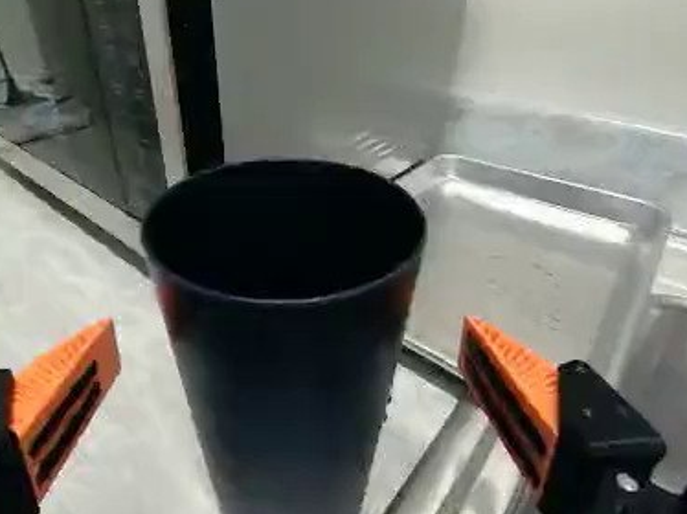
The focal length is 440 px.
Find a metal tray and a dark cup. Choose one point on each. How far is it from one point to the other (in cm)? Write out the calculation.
Metal tray: at (548, 257), depth ≈ 39.4 cm
Dark cup: at (281, 259), depth ≈ 18.7 cm
Offset across the image ≈ 23.8 cm
Depth offset = 39.4 - 18.7 = 20.7 cm
Distance = sqrt(offset across the image^2 + depth offset^2) = sqrt(23.8^2 + 20.7^2) = 31.5 cm
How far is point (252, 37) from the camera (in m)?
0.249
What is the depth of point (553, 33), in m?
0.466
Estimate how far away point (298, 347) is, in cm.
10.9
